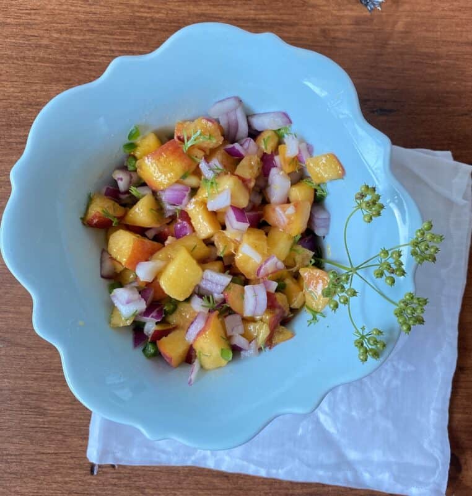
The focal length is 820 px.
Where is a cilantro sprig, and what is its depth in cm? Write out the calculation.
Position in the image: (380, 270)
Endpoints: (361, 360), (375, 188)
Size in pixels = √((375 - 361)² + (360 - 188)²) = 173 px
Physical size ≈ 7.6 cm
Distance from the camera = focal length · physical size / size in pixels = 820 · 7.6 / 173 = 36.0 cm
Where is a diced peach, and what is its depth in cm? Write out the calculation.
Position in the image: (188, 244)
Endpoints: (153, 255), (207, 246)
Size in pixels = √((207 - 153)² + (255 - 246)²) = 55 px
Physical size ≈ 2.7 cm
Distance from the camera = focal length · physical size / size in pixels = 820 · 2.7 / 55 = 40.3 cm
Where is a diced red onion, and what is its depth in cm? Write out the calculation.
Position in the image: (269, 120)
Endpoints: (248, 121), (290, 119)
Size in pixels = √((290 - 248)² + (121 - 119)²) = 42 px
Physical size ≈ 2.1 cm
Distance from the camera = focal length · physical size / size in pixels = 820 · 2.1 / 42 = 41.0 cm
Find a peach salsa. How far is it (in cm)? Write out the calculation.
Position in the image: (214, 235)
Endpoints: (164, 357), (266, 114)
Size in pixels = √((266 - 164)² + (357 - 114)²) = 264 px
Physical size ≈ 13.0 cm
Distance from the camera = focal length · physical size / size in pixels = 820 · 13.0 / 264 = 40.4 cm
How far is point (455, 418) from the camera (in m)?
0.453
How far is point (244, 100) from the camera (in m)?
0.404
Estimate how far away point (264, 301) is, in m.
0.395
